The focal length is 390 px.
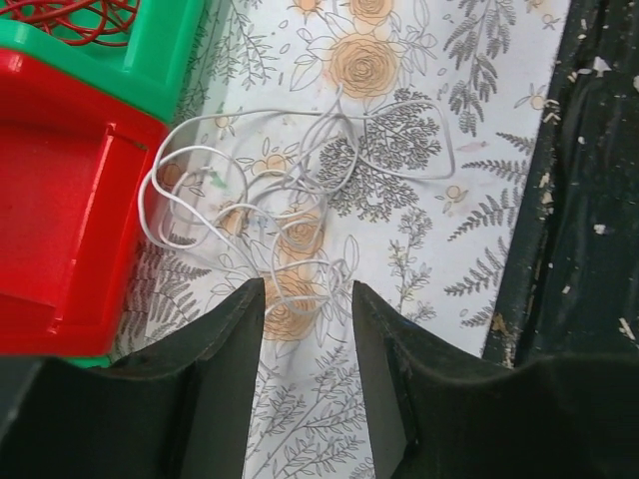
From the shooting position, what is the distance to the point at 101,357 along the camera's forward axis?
19.1 centimetres

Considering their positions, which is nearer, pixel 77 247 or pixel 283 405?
pixel 77 247

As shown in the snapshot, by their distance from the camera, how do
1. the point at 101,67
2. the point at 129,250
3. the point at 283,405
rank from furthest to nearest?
the point at 283,405 > the point at 129,250 > the point at 101,67

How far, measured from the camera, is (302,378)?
0.706ft

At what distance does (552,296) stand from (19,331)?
0.269 meters

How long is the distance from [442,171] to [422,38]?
0.081 meters

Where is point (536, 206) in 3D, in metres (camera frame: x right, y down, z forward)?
(0.131, -0.022, 0.227)

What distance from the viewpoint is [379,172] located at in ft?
0.735

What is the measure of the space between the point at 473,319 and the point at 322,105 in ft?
0.488

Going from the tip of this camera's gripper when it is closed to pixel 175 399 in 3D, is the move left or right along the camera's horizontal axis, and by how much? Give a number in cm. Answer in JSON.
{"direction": "left", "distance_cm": 1.7}

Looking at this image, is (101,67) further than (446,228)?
No

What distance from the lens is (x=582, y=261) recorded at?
221 mm

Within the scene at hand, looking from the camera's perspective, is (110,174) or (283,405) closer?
(110,174)

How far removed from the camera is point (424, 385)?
54 millimetres

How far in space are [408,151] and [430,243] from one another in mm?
55

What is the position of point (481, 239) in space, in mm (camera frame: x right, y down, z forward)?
(96, -2, 219)

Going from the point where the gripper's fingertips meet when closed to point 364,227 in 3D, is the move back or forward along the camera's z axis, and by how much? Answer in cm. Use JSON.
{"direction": "forward", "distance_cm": 7.2}

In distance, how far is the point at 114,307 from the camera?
0.191 m

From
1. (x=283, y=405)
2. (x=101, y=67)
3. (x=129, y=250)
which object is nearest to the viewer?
(x=101, y=67)

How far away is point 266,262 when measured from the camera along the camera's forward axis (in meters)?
0.221

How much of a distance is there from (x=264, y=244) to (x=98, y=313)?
0.090 metres

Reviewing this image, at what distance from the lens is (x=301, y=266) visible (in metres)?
0.220

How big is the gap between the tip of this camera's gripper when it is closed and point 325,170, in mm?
97

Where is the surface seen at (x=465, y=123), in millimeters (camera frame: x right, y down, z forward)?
(89, -69, 225)

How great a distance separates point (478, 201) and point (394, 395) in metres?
0.176

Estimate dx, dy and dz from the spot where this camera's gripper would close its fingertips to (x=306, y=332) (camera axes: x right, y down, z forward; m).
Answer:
(-0.002, 0.032, 0.068)

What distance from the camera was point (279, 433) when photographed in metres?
0.213
